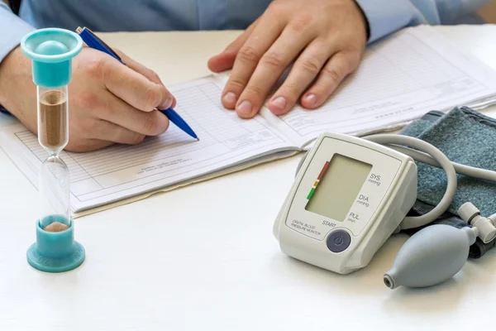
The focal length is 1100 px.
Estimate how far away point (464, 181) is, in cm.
66.9
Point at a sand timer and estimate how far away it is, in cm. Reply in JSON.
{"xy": [54, 142], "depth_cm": 59.2}
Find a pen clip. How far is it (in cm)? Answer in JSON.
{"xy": [99, 40], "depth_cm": 72.9}
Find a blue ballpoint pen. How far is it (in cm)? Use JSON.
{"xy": [108, 50], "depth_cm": 73.5}
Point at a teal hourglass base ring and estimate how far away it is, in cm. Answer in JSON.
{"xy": [55, 249], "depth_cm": 61.3}
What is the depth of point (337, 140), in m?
0.649
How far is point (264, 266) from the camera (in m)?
0.625
